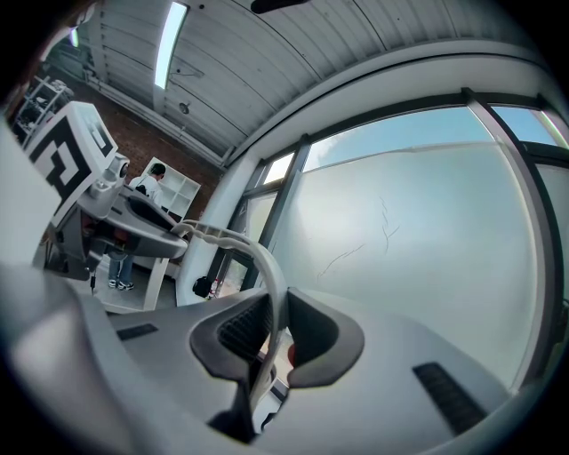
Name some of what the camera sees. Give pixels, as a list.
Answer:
- person (151,181)

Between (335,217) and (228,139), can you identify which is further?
(228,139)

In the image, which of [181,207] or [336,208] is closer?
[336,208]

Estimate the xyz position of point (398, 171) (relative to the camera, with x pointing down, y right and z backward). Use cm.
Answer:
(-29.5, 66.3, -60.6)

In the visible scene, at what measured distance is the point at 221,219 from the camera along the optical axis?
1670 mm

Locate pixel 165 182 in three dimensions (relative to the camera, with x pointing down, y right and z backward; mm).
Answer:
(-672, -1954, -1756)

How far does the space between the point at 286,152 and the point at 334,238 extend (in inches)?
55.20

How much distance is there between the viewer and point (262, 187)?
1.55 m

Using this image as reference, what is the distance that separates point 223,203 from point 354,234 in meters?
1.58

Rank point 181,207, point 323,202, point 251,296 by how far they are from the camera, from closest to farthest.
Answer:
point 251,296
point 323,202
point 181,207

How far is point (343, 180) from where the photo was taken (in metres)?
0.87

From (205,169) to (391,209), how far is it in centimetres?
297.9

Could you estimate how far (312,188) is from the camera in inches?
41.75

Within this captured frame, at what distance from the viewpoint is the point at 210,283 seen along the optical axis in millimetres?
1407

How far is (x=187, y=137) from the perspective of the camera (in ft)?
5.72

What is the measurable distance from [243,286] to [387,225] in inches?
40.08

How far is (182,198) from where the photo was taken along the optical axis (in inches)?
77.22

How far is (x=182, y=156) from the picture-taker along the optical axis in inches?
80.78
